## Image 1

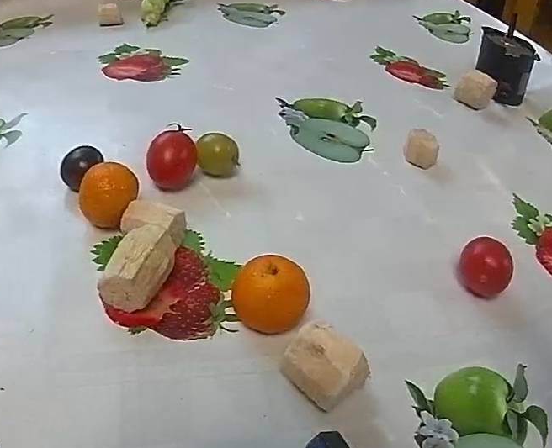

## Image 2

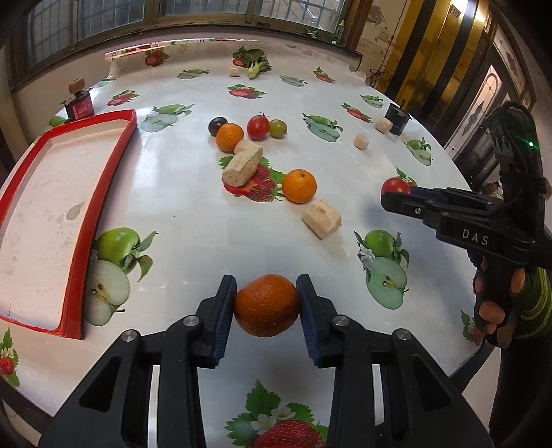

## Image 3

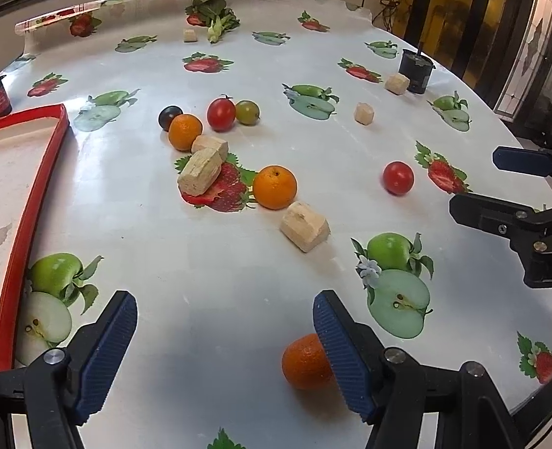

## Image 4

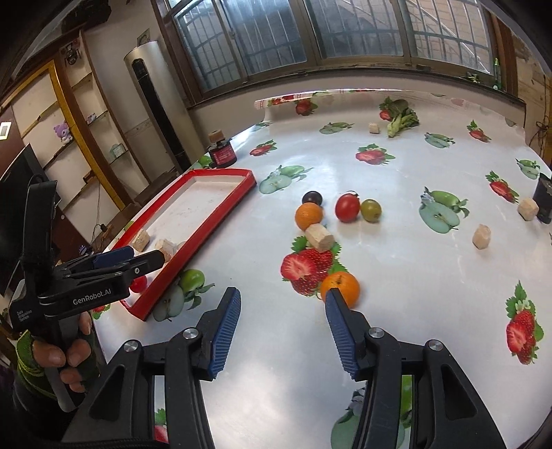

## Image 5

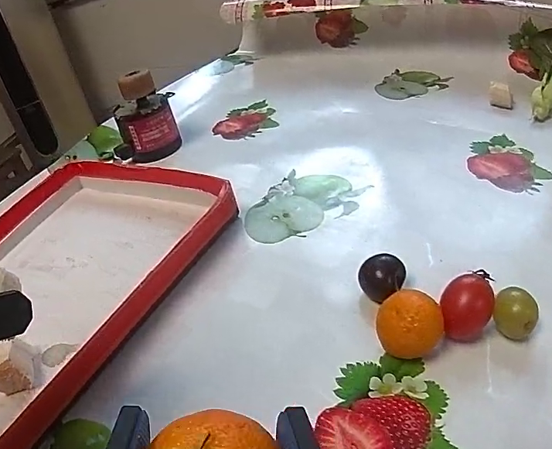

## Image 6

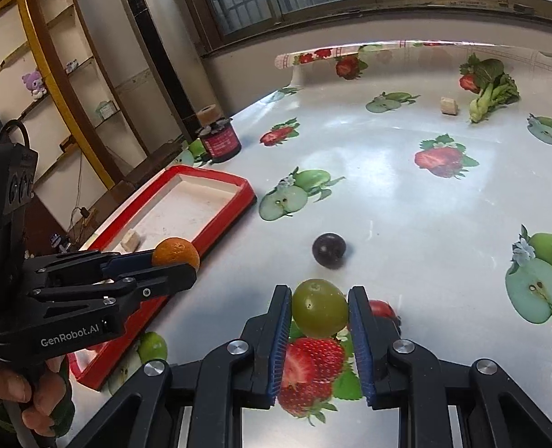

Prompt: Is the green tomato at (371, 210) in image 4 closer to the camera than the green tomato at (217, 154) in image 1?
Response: Yes.

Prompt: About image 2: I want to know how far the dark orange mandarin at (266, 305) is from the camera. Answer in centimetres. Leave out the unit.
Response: 9.9

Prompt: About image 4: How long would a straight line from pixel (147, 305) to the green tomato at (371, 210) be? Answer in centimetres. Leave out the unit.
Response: 30.3

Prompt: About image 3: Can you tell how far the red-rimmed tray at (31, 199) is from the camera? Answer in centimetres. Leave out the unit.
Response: 18.3

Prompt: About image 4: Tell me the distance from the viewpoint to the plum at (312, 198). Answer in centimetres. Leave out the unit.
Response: 27.2

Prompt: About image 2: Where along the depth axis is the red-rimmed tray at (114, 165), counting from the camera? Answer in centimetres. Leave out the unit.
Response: 18.8

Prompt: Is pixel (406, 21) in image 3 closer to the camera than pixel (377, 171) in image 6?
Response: No.

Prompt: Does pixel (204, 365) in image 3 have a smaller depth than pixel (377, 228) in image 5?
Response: Yes.

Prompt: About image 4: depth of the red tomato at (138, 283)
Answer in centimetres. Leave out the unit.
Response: 25.1

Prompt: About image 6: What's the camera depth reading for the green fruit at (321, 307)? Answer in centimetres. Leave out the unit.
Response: 11.9

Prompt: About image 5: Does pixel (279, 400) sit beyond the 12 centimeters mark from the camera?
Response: Yes.

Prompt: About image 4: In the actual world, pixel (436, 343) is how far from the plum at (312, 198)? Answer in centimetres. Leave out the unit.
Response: 23.2

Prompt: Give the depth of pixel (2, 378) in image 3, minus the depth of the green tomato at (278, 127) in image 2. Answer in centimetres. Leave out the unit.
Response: -21.6

